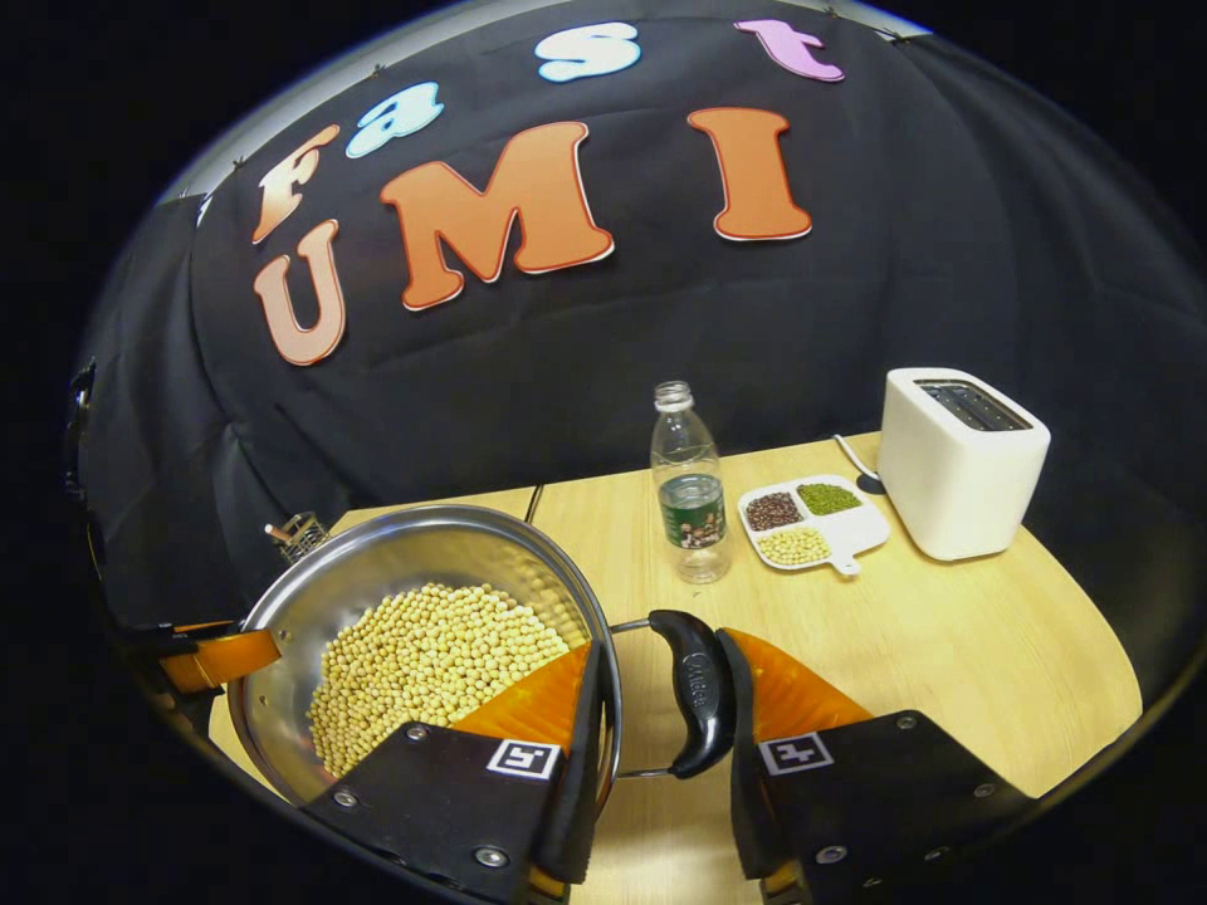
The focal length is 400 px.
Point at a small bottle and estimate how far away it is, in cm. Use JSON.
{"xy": [687, 479], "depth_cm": 36.0}
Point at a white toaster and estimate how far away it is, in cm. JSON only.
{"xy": [961, 438], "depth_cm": 28.3}
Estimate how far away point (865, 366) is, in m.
0.671
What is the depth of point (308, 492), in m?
0.740
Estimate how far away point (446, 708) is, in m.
0.165
